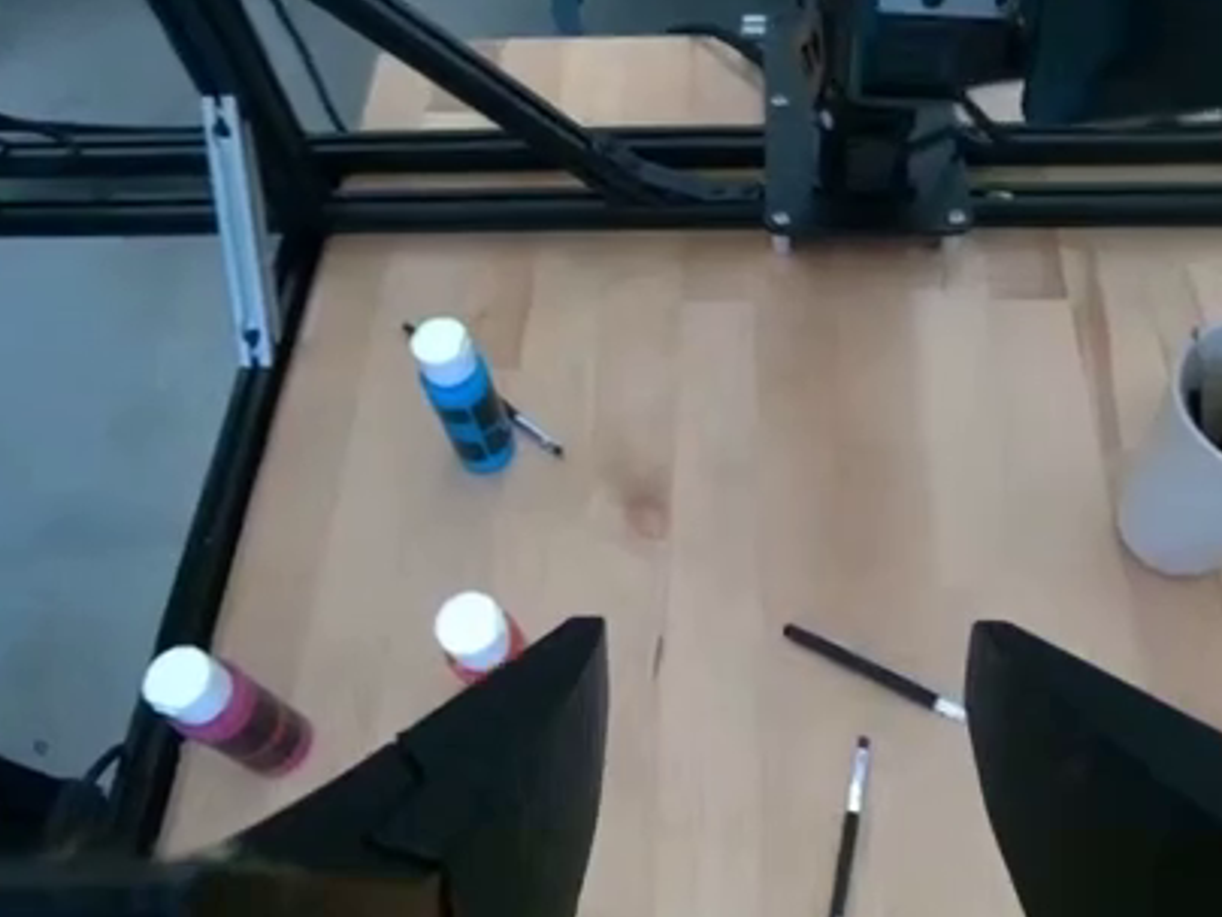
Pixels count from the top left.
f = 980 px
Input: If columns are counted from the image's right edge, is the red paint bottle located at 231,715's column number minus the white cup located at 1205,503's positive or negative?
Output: Positive
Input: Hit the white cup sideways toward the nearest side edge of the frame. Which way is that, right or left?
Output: Right
